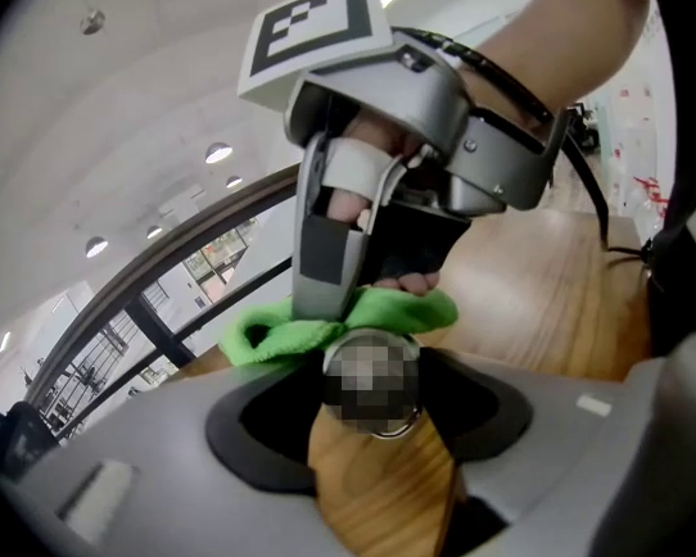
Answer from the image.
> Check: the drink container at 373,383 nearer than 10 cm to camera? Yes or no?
Yes.
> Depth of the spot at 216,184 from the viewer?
462 cm.
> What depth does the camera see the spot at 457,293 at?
26 cm.
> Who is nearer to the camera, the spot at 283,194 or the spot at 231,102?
The spot at 283,194.
